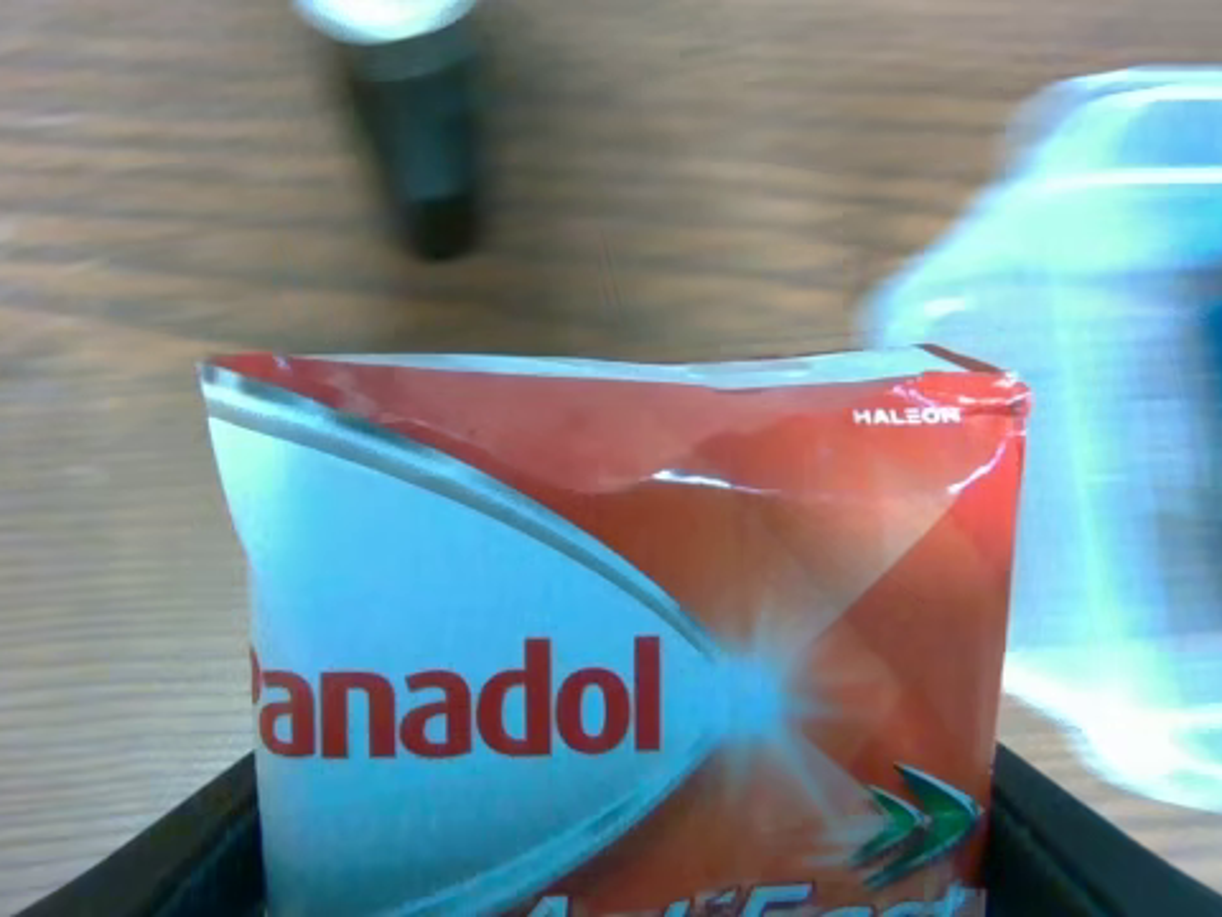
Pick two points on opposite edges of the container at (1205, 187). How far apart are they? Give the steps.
True size ≈ 22.7 cm
Opposite edges: (1137, 70), (1137, 790)
Apparent size = 790 − 70 = 720 px
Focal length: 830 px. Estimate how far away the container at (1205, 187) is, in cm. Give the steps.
Depth = focal length × true size ÷ apparent size = 830 × 22.7 ÷ 720 = 26.2 cm
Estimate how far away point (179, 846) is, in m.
0.063
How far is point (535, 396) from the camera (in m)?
0.066
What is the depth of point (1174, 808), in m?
0.242
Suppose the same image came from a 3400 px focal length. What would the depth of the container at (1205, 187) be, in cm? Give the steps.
Depth = focal length × true size ÷ apparent size = 3400 × 22.7 ÷ 720 = 107.2 cm
